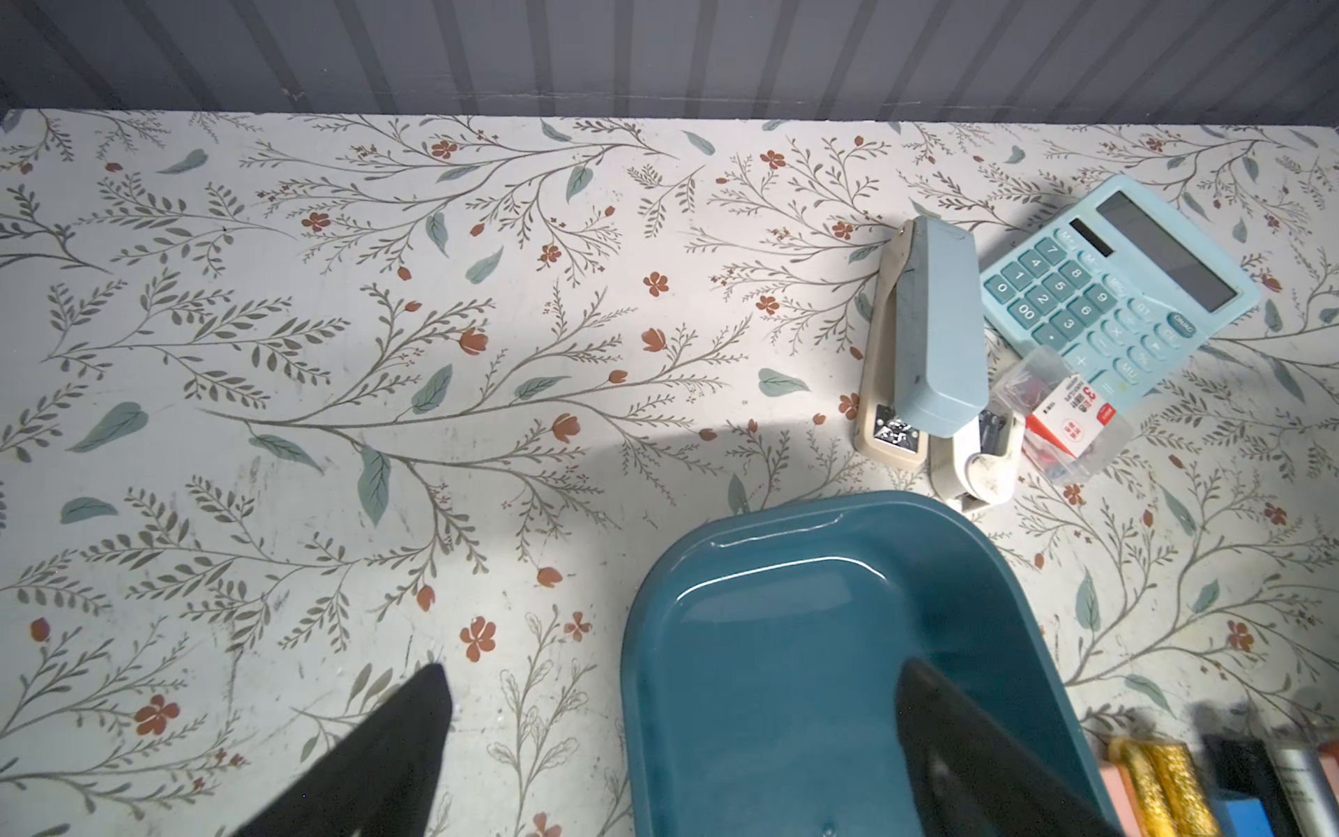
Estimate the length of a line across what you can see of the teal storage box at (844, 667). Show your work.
True span ≈ 16.6 cm
Opposite edges: (621, 679), (1051, 656)
Span in pixels = √((1051 - 621)² + (679 - 656)²) = 431 px
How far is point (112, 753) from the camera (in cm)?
18.8
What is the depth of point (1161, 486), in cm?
29.4
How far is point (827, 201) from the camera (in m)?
0.350
